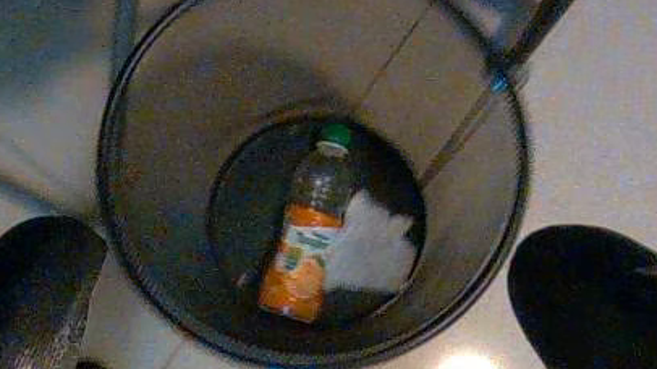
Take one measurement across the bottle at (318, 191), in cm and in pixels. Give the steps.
Actual size ~ 17.4 cm
Edges: (286, 315), (336, 125)
Size in the image = sqrt((336 - 286)**2 + (315 - 125)**2) = 196 px
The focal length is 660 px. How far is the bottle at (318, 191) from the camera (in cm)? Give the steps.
Distance from the camera = focal length * actual size / size in the image = 660 * 17.4 / 196 = 58.6 cm
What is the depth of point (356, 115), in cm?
58.5
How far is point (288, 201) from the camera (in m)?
0.577
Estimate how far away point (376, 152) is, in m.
0.586
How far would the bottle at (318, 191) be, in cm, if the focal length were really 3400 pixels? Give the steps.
Distance from the camera = focal length * actual size / size in the image = 3400 * 17.4 / 196 = 301.8 cm
